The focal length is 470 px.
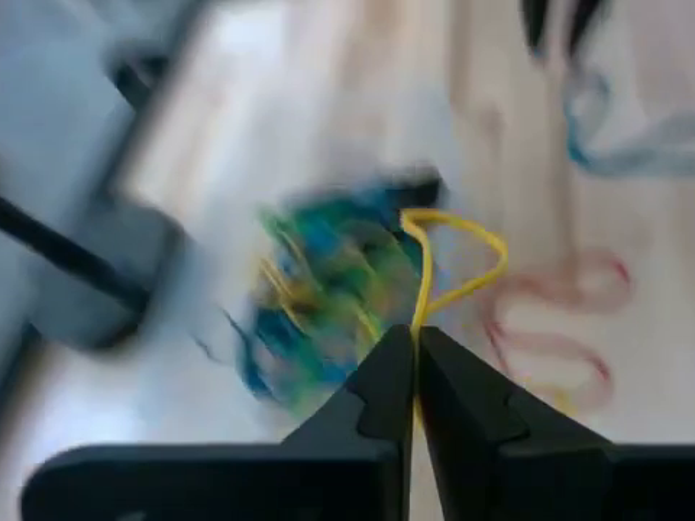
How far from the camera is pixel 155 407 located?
12.51 inches

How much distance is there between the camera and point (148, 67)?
0.529 m

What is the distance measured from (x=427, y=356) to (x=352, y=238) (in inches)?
7.48

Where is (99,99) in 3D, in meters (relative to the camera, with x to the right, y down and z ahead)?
(-1.320, -0.860, 2.564)

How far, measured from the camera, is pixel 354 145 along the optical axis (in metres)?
0.367

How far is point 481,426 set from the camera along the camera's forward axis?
6.2 centimetres

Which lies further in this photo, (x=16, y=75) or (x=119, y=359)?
(x=16, y=75)

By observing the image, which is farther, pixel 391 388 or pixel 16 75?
pixel 16 75

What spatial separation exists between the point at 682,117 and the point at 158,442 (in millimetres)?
389

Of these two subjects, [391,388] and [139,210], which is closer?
[391,388]

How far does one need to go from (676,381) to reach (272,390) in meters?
0.203

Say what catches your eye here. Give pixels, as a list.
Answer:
- yellow band [449,261]

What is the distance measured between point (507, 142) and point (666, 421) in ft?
0.626

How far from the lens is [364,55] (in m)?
0.419

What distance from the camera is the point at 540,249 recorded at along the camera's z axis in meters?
0.264

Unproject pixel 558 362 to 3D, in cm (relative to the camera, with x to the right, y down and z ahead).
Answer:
(10.7, 5.2, 23.0)

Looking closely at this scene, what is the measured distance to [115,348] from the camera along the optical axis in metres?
0.348

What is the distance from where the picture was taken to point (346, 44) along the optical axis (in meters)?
0.437
